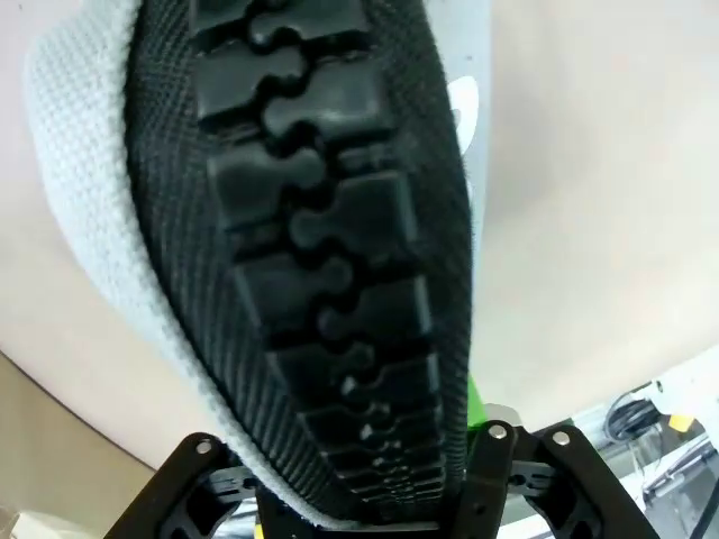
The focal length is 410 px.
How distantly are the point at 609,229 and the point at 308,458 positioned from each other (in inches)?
5.39

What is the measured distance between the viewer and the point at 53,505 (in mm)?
131

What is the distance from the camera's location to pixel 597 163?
118 millimetres

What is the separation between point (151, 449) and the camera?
0.196 meters

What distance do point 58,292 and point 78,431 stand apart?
9.8cm

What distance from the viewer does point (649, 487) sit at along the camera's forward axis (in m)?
0.574

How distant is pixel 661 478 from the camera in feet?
1.876

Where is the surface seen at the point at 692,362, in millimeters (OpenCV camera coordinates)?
(380, 96, 349)

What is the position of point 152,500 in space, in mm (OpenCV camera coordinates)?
(-53, 57, 84)

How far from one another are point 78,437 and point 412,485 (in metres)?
0.191

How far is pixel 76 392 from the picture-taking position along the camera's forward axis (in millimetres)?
160

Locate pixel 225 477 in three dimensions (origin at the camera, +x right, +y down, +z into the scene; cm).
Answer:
(-3.6, 5.3, 9.6)

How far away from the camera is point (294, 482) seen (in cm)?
7.1

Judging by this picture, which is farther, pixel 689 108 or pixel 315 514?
pixel 689 108

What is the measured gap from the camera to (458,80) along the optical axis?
0.315 ft

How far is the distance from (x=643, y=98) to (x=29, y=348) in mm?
261

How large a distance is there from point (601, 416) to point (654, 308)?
416mm

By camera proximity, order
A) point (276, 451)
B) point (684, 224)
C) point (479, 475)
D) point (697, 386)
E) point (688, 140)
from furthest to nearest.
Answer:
1. point (697, 386)
2. point (684, 224)
3. point (688, 140)
4. point (479, 475)
5. point (276, 451)

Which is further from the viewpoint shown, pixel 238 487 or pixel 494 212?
pixel 494 212

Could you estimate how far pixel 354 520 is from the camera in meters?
0.080

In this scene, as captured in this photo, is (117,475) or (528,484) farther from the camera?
(117,475)

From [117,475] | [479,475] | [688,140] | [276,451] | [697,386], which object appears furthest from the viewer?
[697,386]

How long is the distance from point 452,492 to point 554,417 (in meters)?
0.188
